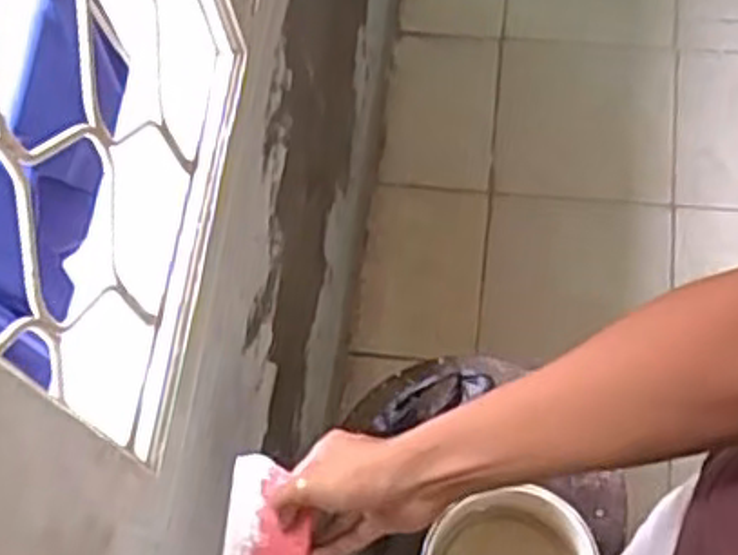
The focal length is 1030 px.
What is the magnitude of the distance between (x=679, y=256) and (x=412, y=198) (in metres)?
0.46

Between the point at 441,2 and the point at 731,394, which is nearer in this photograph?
the point at 731,394

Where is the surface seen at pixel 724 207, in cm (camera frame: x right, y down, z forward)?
(57.7, -11.3, 166.7)

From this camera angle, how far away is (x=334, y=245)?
4.938 feet

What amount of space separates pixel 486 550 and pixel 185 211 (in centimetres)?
45.0

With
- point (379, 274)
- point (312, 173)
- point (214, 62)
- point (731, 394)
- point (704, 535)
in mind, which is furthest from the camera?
point (379, 274)

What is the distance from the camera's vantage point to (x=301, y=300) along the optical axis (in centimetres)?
139.0

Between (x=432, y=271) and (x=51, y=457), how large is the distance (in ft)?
3.63

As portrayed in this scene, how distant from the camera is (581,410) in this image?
21.44 inches

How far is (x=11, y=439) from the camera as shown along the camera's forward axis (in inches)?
21.93

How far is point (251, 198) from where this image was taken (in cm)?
104.5

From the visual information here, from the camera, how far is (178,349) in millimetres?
857

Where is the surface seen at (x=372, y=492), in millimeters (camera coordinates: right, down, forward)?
(2, 134, 645)

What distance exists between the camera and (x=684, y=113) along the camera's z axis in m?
1.70

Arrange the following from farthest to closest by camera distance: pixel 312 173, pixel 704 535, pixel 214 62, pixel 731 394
pixel 312 173 → pixel 214 62 → pixel 704 535 → pixel 731 394

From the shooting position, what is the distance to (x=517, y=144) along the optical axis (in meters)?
1.71

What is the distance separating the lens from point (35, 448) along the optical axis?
23.09 inches

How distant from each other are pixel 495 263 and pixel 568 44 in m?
0.41

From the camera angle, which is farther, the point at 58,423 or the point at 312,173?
the point at 312,173

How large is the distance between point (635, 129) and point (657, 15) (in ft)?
0.88

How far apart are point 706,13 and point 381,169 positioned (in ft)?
2.15

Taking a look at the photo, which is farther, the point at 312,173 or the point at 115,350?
the point at 312,173

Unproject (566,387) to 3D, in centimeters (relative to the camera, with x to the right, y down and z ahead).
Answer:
(10.6, 5.9, 55.2)
